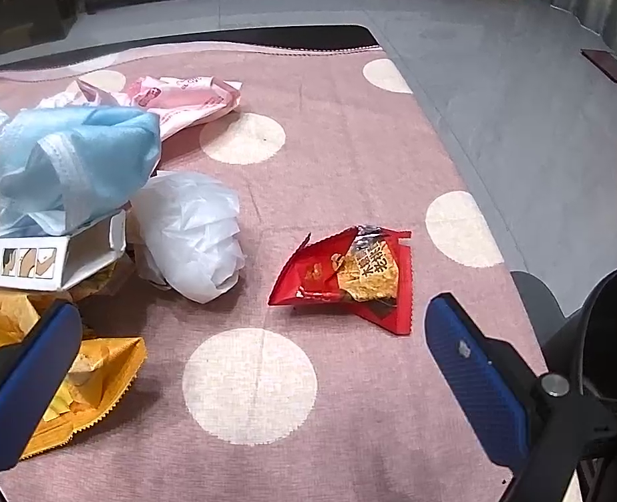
the crumpled white bag at pixel column 193, row 240 z-depth:
20.3 centimetres
the red snack wrapper at pixel column 346, row 277 z-depth:
22.8 centimetres
the spot at column 386, row 224 depth (from camera):
28.6 centimetres
camera depth of the spot at column 31, row 345:
7.6 centimetres
depth of the spot at column 551, row 109:
115.3 centimetres
